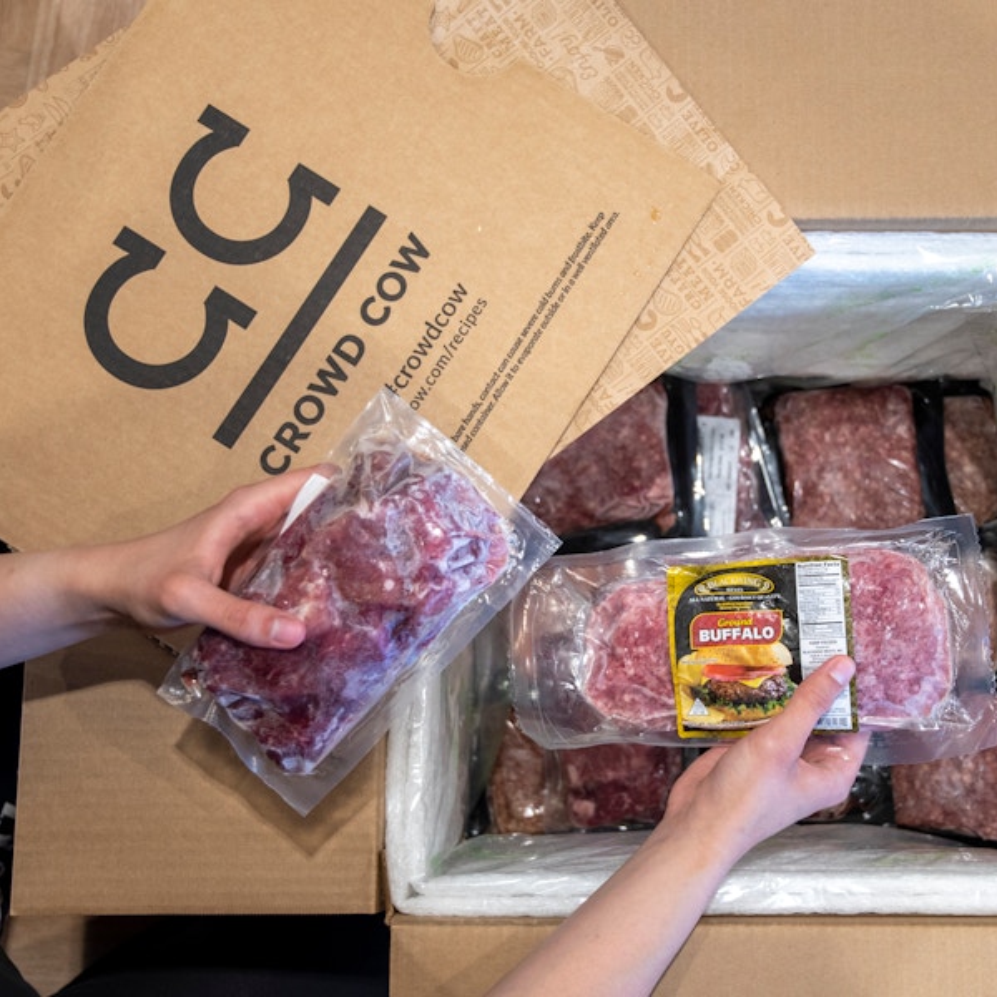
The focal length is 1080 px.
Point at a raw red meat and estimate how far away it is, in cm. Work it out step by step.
Location: (878, 645)
Opposite edges: (589, 658), (947, 632)
Size in pixels = √((947 − 589)² + (658 − 632)²) = 359 px
Physical size ≈ 19.1 cm
Depth = focal length × physical size ÷ size in pixels = 1080 × 19.1 ÷ 359 = 57.5 cm
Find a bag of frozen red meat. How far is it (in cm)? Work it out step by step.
Location: (760, 637)
Opposite edges: (514, 647), (986, 630)
Size in pixels = √((986 − 514)² + (647 − 630)²) = 472 px
Physical size ≈ 25.4 cm
Depth = focal length × physical size ÷ size in pixels = 1080 × 25.4 ÷ 472 = 58.1 cm
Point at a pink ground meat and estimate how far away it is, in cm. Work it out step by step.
Location: (849, 457)
Opposite edges: (795, 391), (904, 524)
Size in pixels = √((904 − 795)² + (524 − 391)²) = 172 px
Physical size ≈ 11.0 cm
Depth = focal length × physical size ÷ size in pixels = 1080 × 11.0 ÷ 172 = 69.1 cm
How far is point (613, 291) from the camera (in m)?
0.555
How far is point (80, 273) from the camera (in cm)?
54.0
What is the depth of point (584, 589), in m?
0.629
